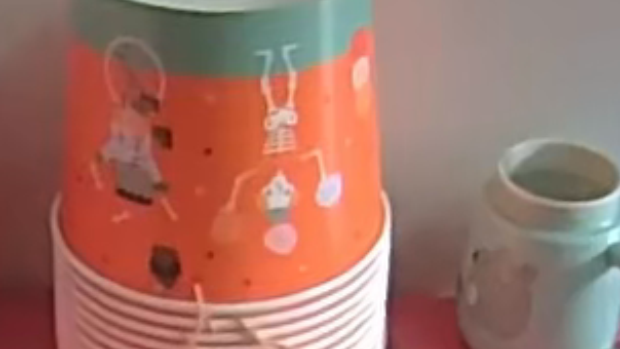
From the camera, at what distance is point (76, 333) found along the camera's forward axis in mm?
645

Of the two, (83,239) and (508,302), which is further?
(508,302)

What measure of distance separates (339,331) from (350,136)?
0.101m

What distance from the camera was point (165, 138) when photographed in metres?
0.555

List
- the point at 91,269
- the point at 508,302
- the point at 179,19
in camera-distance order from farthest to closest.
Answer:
1. the point at 508,302
2. the point at 91,269
3. the point at 179,19

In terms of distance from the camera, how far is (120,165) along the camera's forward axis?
22.47 inches

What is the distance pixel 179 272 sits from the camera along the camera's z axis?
57.9 cm

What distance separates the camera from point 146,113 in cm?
55.5

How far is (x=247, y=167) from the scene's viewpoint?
1.827 feet

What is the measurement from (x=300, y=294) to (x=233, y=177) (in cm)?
7.2

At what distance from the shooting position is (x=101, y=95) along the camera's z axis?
56.5cm

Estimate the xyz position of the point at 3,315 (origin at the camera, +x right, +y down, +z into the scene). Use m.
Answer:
(-0.173, 0.079, 0.750)

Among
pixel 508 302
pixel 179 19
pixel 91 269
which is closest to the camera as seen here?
pixel 179 19

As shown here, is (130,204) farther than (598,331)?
No

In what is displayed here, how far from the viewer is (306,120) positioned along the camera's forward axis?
1.907ft

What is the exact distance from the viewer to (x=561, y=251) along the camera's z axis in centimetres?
68.1

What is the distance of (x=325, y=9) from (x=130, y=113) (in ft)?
0.311

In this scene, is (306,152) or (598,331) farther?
(598,331)

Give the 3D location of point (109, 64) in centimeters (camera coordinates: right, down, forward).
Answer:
(-8.3, -4.6, 55.6)

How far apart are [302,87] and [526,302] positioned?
0.192 m

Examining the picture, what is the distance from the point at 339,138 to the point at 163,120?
84mm

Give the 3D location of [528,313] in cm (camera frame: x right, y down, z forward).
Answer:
(11.5, 7.3, 68.9)

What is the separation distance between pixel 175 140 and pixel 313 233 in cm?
7.9
